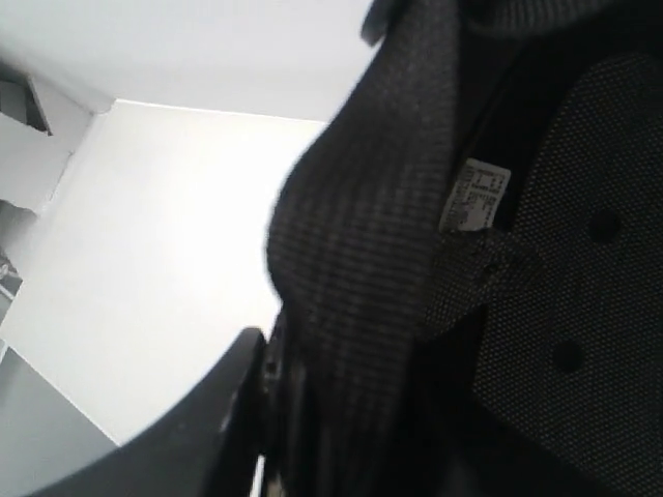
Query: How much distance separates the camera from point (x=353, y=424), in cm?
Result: Around 7.7 cm
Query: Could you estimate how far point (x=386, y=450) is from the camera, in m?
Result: Around 0.073 m
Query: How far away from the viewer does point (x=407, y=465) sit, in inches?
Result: Around 2.6 in
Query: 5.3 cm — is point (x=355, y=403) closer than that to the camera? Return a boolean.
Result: False
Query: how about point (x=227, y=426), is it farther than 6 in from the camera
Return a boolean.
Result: False
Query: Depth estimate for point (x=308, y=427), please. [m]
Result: Around 0.079 m
